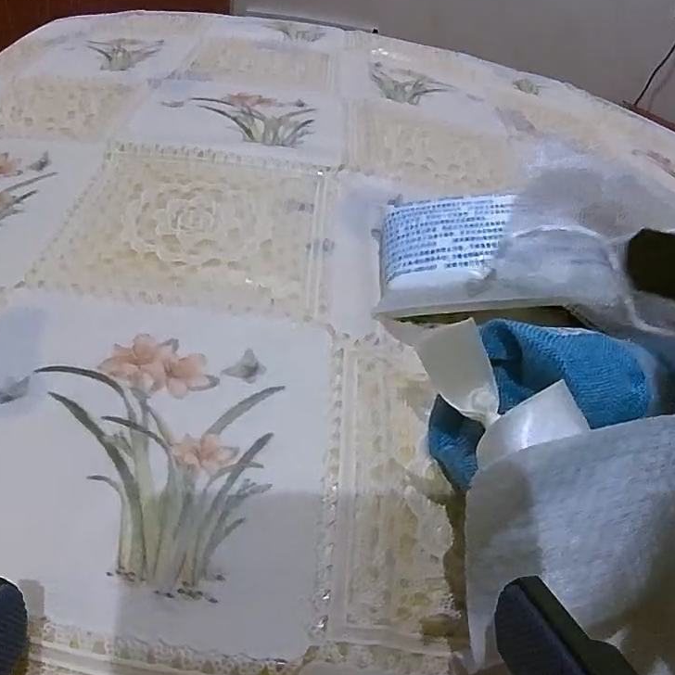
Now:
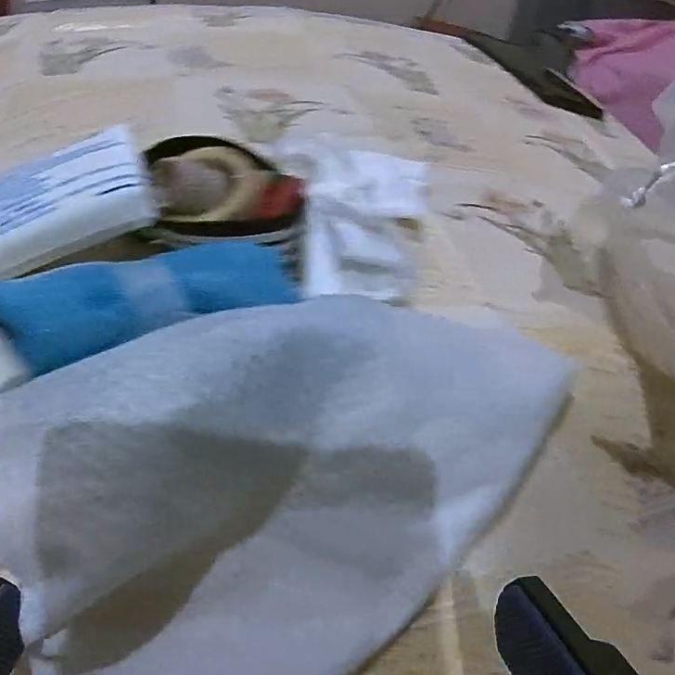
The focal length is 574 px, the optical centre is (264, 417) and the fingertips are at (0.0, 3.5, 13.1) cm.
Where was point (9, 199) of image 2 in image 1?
[460, 232]
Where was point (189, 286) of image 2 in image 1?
[673, 378]
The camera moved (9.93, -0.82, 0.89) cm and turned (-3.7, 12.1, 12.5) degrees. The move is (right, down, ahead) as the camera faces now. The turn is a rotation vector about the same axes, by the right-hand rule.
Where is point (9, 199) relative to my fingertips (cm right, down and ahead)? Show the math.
Match in image 1: (460, 232)
Lens distortion: too large to triangulate
Depth ≈ 17.3 cm
Right of the camera ≈ -8.7 cm
Down from the camera ≈ -7.5 cm
Offset = (right, down, depth) - fingertips = (-8.7, -7.5, 17.3) - (0.0, 3.5, 13.1) = (-8.7, -11.0, 4.2) cm
Between the fingers? no
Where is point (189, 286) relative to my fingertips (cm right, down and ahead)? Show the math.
Match in image 1: (673, 378)
Lens distortion: too large to triangulate
Depth ≈ 14.0 cm
Right of the camera = (x - centre x) · depth / focal length = (189 - 264) · 14.0 / 574 = -1.8 cm
Down from the camera = (y - centre y) · depth / focal length = (286 - 417) · 14.0 / 574 = -3.2 cm
Offset = (right, down, depth) - fingertips = (-1.8, -3.2, 14.0) - (0.0, 3.5, 13.1) = (-1.8, -6.7, 0.9) cm
Between the fingers? no
